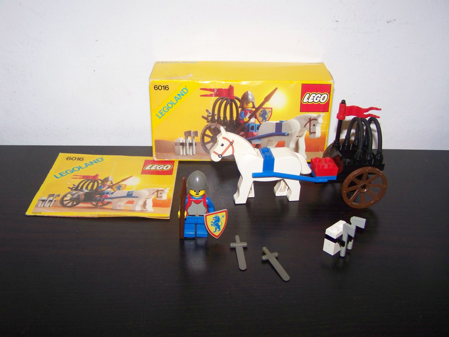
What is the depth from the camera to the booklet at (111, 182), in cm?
37.9
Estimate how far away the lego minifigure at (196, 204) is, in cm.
31.5
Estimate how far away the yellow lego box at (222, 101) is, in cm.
42.2
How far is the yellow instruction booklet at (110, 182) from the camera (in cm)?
37.9
